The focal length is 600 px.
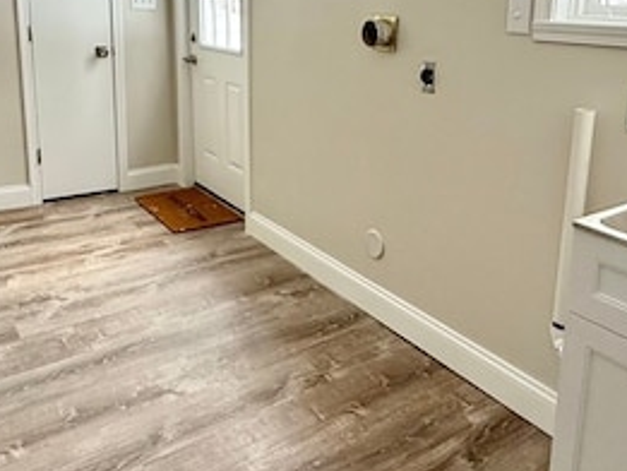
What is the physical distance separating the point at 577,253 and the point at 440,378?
3.92 ft

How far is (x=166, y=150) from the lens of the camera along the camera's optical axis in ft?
14.4

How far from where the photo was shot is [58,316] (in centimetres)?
273

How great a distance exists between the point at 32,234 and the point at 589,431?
3179 millimetres

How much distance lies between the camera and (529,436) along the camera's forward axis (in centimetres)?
202

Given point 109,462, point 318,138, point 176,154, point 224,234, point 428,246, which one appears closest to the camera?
point 109,462

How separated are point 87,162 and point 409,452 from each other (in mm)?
3033

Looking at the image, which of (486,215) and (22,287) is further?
(22,287)

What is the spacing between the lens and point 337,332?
259cm

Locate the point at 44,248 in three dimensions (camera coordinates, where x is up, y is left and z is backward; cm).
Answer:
(-3, 142, -340)

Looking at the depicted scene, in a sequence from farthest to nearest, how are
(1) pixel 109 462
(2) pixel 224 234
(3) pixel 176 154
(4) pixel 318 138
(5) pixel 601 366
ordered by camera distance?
(3) pixel 176 154 → (2) pixel 224 234 → (4) pixel 318 138 → (1) pixel 109 462 → (5) pixel 601 366

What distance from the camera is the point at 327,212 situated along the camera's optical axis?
287 centimetres

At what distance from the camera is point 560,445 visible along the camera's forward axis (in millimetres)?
1331

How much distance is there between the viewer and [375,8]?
7.35ft

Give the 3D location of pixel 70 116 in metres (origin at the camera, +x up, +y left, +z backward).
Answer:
(0.81, 1.57, -3.96)

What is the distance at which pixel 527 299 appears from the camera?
1.99m

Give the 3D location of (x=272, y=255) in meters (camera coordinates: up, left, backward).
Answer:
(-0.07, 0.20, -3.30)

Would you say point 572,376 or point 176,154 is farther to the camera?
point 176,154

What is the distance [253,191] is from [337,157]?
89cm

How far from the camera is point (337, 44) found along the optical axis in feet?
8.24

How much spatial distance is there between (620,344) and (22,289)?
8.57ft

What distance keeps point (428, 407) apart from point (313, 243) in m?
1.10
